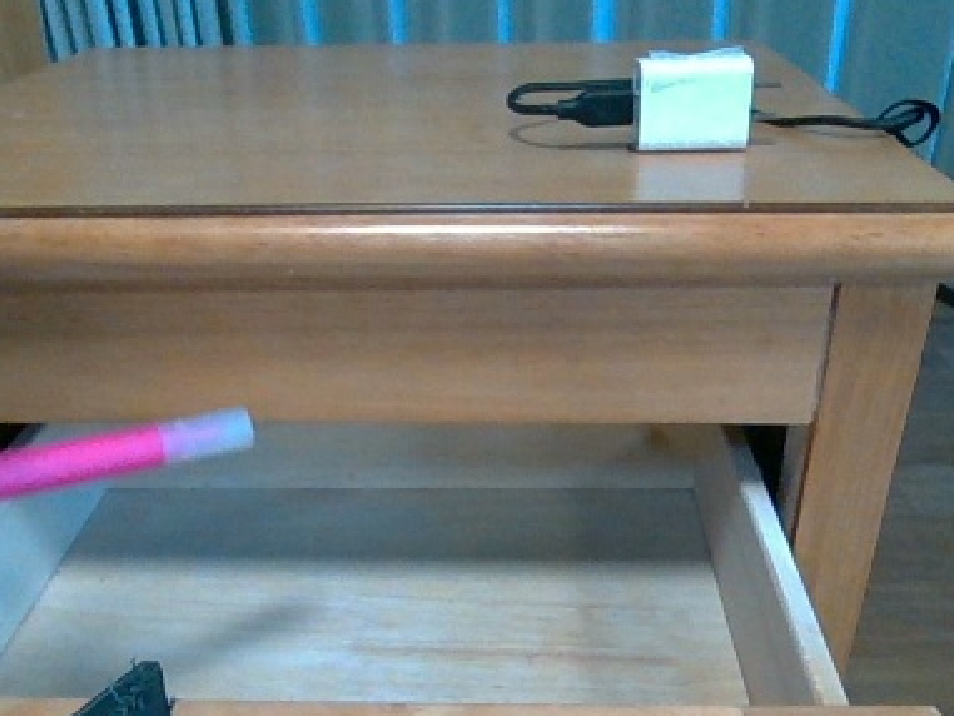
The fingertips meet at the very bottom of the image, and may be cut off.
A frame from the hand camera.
Measured along the approach axis, the fingertips are short of the drawer seen at x=431, y=602 by 30 centimeters.
Measured along the approach axis, the fingertips are short of the white charger seen at x=694, y=96 by 36 centimeters.
The lateral correction needed for the white charger seen at x=694, y=96 is to the right.
